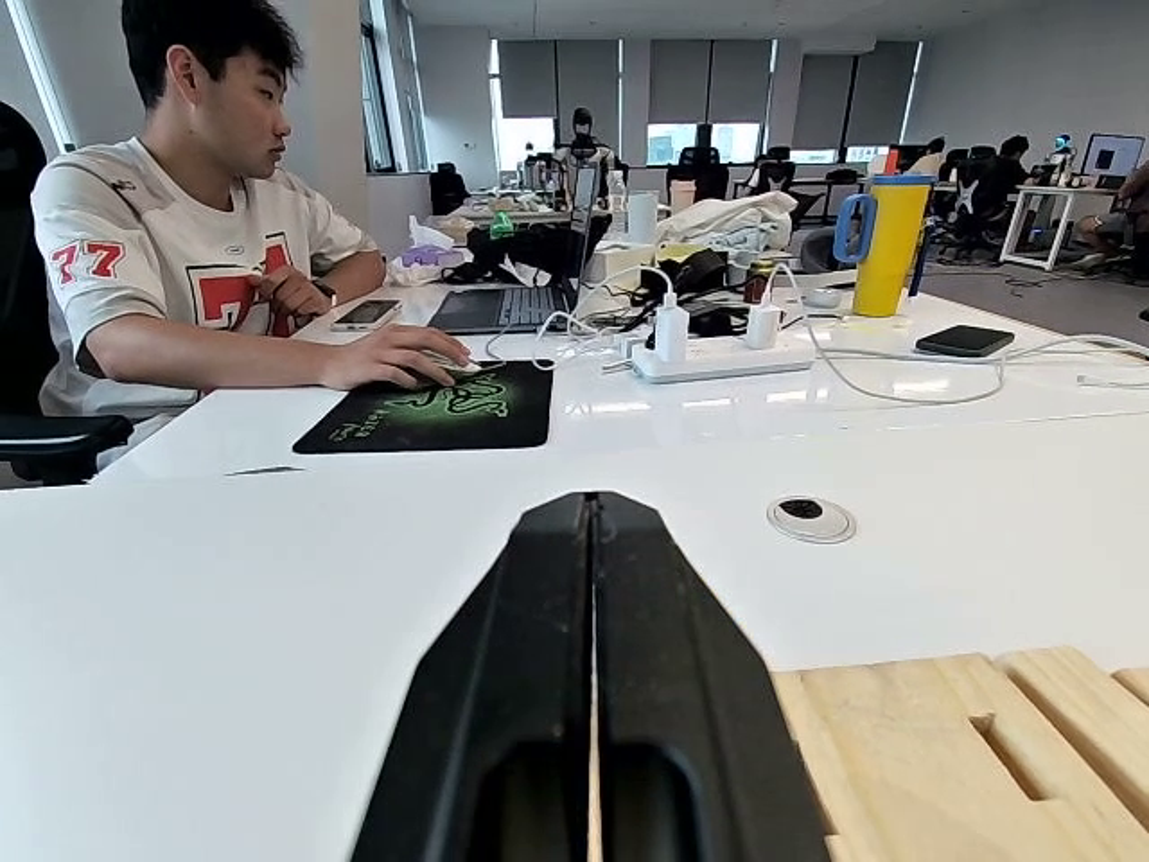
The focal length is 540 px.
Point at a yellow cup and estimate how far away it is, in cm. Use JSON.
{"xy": [891, 207], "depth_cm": 82.5}
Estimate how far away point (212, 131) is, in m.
0.816
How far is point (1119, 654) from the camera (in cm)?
27.2
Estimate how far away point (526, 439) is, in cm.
52.9
